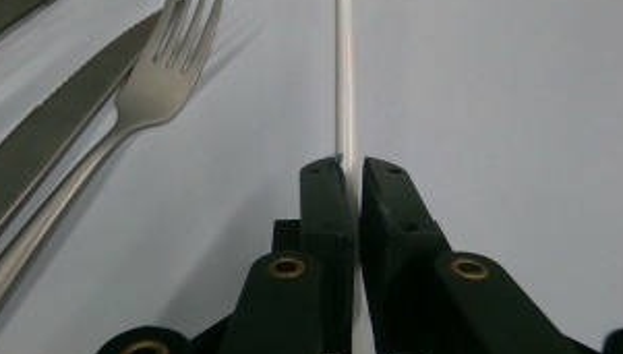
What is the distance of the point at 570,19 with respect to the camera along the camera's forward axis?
0.695ft

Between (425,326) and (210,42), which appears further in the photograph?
(210,42)

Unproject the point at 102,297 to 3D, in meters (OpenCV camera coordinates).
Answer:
(-0.060, 0.034, 0.128)

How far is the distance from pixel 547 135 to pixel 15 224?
0.19 meters

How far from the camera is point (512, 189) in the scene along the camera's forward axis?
16.3 cm

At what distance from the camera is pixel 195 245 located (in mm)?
138

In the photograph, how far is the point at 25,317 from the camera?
12.3 centimetres

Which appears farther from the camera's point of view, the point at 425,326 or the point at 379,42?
the point at 379,42

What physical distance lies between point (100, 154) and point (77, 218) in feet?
0.07

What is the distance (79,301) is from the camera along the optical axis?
0.416 ft

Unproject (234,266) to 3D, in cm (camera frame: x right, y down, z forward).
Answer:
(-2.3, 2.7, 13.7)

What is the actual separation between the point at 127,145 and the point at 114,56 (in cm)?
3.9

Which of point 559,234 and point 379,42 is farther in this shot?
point 379,42

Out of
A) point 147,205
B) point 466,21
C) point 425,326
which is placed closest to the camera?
point 425,326

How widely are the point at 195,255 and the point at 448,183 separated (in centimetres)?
9.0

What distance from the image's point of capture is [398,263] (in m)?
0.08

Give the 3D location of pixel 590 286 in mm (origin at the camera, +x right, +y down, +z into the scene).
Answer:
(93, 37, 150)

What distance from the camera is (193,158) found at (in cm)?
15.2

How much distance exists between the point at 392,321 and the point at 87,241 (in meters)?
0.10

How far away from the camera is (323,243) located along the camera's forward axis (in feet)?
0.26

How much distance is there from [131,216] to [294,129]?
0.205 feet

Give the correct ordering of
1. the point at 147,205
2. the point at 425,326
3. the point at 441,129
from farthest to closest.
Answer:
the point at 441,129 → the point at 147,205 → the point at 425,326

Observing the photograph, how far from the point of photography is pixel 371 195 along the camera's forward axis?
0.09m
